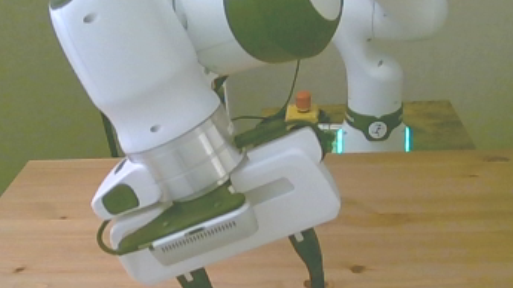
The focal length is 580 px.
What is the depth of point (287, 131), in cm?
46.9
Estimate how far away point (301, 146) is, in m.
0.47
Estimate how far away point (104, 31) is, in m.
0.40
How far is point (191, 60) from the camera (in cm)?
43.5
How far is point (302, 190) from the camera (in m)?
0.48
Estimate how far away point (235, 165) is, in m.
0.47
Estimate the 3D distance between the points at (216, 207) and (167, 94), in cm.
11.1
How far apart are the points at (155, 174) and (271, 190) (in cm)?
9.5
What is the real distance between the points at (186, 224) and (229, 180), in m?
0.06
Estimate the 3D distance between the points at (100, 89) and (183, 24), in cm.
8.8
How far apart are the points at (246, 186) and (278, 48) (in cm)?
11.7
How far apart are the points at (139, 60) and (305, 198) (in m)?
0.17
